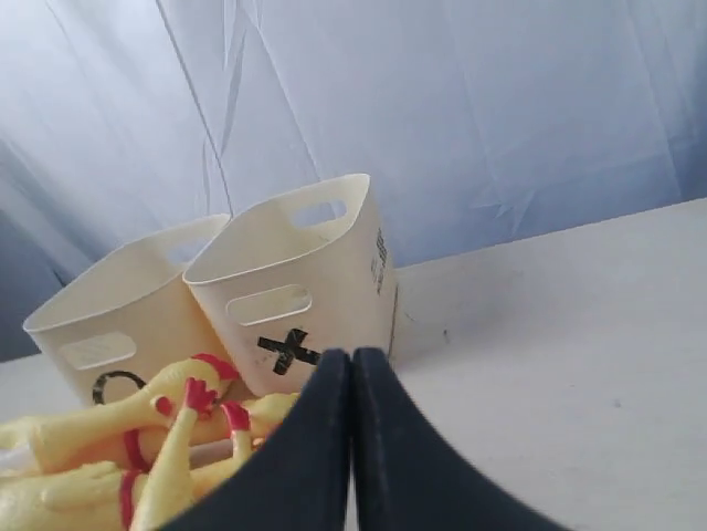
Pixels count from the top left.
How far must the jaws travel forward to reach the level of the chickens near (99, 441)?
A) 37.9 centimeters B) 25.8 centimeters C) 55.7 centimeters D) 17.6 centimeters
B
The chickens near (99, 441) — how much sideways and how much up or down to line up?
A) right by 19.8 centimeters, then up by 23.2 centimeters B) left by 19.8 centimeters, then up by 23.2 centimeters C) left by 19.8 centimeters, then down by 23.2 centimeters D) right by 19.8 centimeters, then down by 23.2 centimeters
C
